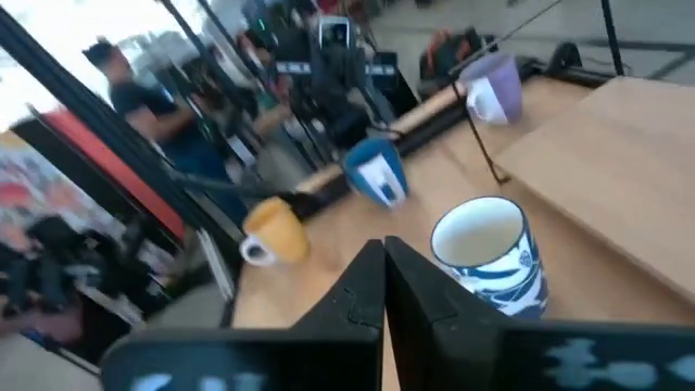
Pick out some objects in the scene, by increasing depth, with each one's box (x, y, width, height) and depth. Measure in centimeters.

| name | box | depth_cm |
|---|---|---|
| blue and white mug | [430, 197, 118, 122] | 31.7 |
| wooden board | [233, 79, 462, 249] | 32.9 |
| wooden board | [498, 78, 197, 222] | 34.9 |
| purple mug | [459, 52, 63, 73] | 55.3 |
| yellow mug | [240, 198, 69, 68] | 60.9 |

